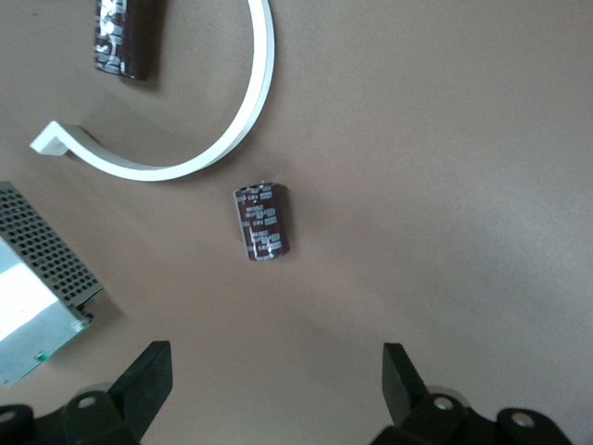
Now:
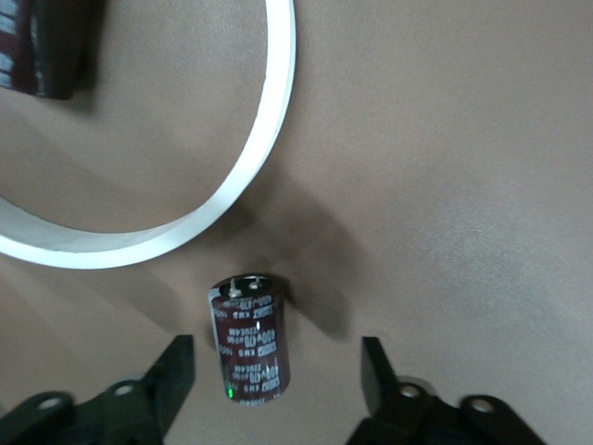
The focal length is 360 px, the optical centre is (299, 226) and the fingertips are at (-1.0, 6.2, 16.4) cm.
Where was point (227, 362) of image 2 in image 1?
[247, 232]
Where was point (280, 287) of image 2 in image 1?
[277, 186]
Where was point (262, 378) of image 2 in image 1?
[269, 240]
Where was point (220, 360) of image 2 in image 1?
[243, 232]
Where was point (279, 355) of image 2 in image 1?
[279, 226]
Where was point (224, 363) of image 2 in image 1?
[246, 234]
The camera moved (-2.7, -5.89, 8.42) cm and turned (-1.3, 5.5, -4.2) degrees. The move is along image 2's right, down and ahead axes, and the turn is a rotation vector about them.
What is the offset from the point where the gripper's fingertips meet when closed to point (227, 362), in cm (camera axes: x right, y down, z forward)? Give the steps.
Match in image 1: (247, 232)
Lens distortion: small
With the camera's turn undone = (247, 232) rotated by (1.3, -5.5, 4.2) degrees = (211, 219)
Disparity in y = 219 − 362 = -143 px
Pixels from centre = 219 − 226 = -7 px
Depth = (focal length × move down − pixels from centre × move ahead) / disparity = (360 × (-5.89) − (-7) × 8.42) / (-143) = (-2120.4 − (-58.94)) / (-143) = -2061.46 / (-143) = 14.4 cm
Right of the camera = (x − centre x) × depth / focal length = (227 − 299) × 14.4 / 360 = -2.9 cm
Down from the camera = (y − centre y) × depth / focal length = (362 − 226) × 14.4 / 360 = 5.4 cm
From the fingertips = (right, down, depth) − fingertips = (-2.9, 5.4, 14.4) − (-1.0, 6.2, 16.4) = (-1.9, -0.8, -2.0) cm
Would closing now pinch that exact spot? yes
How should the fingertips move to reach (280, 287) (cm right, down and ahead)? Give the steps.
Match in image 1: (277, 186)
Lens distortion: small
With the camera's turn undone = (277, 186) rotated by (1.3, -5.5, 4.2) degrees = (245, 174)
Disparity in y = 174 − 287 = -113 px
Pixels from centre = 174 − 226 = -52 px
Depth = (focal length × move down − pixels from centre × move ahead) / disparity = (360 × (-5.89) − (-52) × 8.42) / (-113) = (-2120.4 − (-437.84)) / (-113) = -1682.56 / (-113) = 14.9 cm
Right of the camera = (x − centre x) × depth / focal length = (280 − 299) × 14.9 / 360 = -0.8 cm
Down from the camera = (y − centre y) × depth / focal length = (287 − 226) × 14.9 / 360 = 2.5 cm
From the fingertips = (right, down, depth) − fingertips = (-0.8, 2.5, 14.9) − (-1.0, 6.2, 16.4) = (0.2, -3.7, -1.5) cm
Would closing now pinch that exact spot? no
